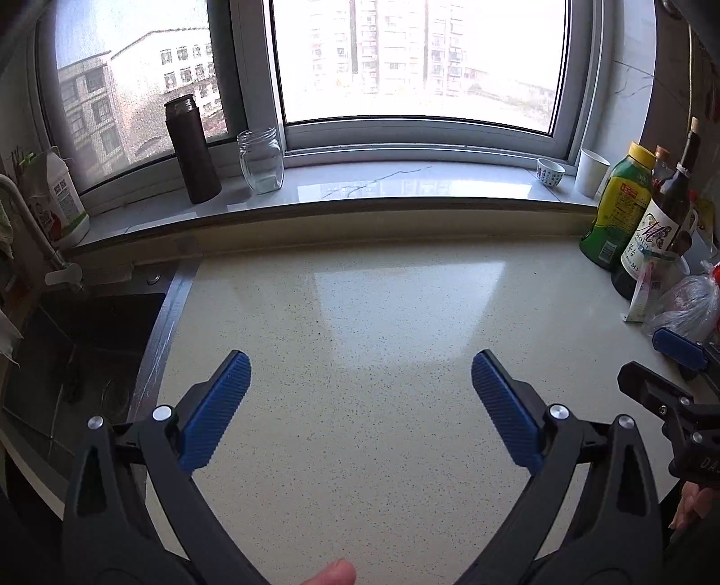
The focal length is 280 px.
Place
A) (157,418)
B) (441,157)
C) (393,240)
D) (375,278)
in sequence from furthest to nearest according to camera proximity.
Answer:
(441,157)
(393,240)
(375,278)
(157,418)

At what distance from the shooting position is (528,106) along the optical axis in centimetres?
44.1

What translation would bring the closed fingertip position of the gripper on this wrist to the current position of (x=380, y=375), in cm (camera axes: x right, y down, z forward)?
(2.0, 6.1, 14.2)

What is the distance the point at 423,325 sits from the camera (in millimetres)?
312

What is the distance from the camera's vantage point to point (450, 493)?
0.185m

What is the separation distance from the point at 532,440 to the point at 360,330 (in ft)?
0.834

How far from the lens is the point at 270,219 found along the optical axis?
1.238 feet

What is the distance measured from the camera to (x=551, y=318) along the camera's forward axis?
30.7cm

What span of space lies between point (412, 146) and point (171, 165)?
0.476 meters

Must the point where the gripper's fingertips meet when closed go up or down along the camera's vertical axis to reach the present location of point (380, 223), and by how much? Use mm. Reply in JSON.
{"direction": "up", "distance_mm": 118}

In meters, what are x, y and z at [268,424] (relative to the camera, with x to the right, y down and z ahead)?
(-0.092, 0.140, 0.236)

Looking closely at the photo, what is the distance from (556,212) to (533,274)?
143 mm

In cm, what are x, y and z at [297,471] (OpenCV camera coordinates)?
(-5.9, 17.3, 20.5)

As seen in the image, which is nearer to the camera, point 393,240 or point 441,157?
point 393,240

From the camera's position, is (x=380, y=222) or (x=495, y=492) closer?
(x=495, y=492)

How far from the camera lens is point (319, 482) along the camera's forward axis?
19.9cm

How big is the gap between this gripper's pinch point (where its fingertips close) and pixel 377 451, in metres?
0.150

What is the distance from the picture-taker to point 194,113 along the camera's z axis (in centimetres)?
31.1

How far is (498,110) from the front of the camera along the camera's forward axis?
457 mm

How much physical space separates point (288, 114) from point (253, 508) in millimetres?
597

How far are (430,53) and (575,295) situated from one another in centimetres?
49.3

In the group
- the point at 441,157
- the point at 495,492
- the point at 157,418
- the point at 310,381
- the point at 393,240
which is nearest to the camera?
the point at 157,418

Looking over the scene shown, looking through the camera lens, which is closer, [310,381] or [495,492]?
[495,492]

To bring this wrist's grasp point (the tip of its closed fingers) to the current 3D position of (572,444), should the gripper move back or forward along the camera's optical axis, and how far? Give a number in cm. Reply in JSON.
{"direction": "back", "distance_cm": 7.9}

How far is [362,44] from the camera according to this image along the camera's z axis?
0.365 metres

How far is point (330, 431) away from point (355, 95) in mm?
534

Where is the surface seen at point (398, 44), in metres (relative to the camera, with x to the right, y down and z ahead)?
(0.067, -0.434, 0.367)
